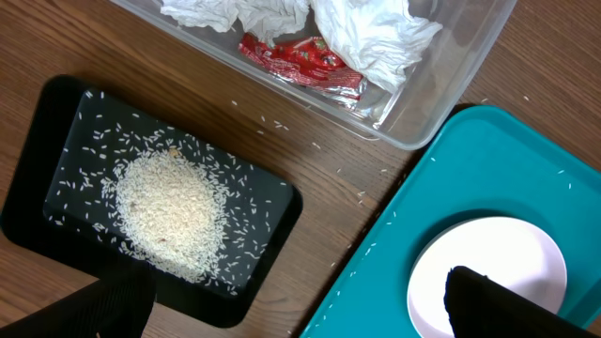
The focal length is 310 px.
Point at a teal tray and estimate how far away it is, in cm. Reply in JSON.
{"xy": [493, 170], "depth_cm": 34.5}
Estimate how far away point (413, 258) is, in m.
0.367
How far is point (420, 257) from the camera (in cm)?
35.9
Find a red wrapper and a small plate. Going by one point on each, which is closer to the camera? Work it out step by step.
Red wrapper: at (303, 62), depth ≈ 29.1 cm
Small plate: at (498, 245), depth ≈ 36.2 cm
Comparison: 29.1 < 36.2
Closer to the camera: red wrapper
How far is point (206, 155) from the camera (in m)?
0.335
